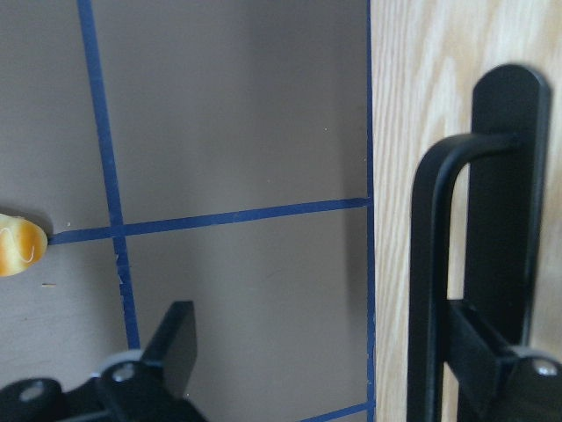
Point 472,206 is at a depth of 170 mm.
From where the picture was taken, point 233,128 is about 352 mm away.
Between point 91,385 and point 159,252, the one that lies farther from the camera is point 159,252.
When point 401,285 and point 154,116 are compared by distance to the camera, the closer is point 401,285.
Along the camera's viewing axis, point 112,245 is 339 mm out.
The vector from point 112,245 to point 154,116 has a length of 111 mm.
